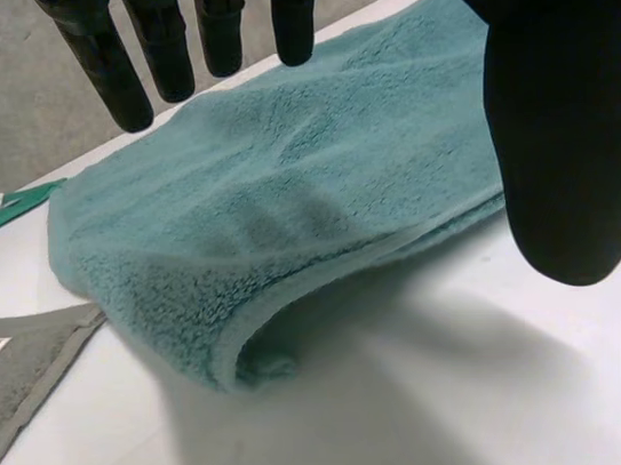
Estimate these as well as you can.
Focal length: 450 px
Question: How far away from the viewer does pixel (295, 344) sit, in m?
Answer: 0.156 m

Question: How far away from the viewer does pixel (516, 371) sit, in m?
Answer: 0.117 m

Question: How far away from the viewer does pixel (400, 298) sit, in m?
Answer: 0.154 m

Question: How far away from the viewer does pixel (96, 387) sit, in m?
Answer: 0.177 m

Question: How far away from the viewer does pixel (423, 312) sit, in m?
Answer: 0.145 m

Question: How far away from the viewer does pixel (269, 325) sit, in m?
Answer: 0.168 m

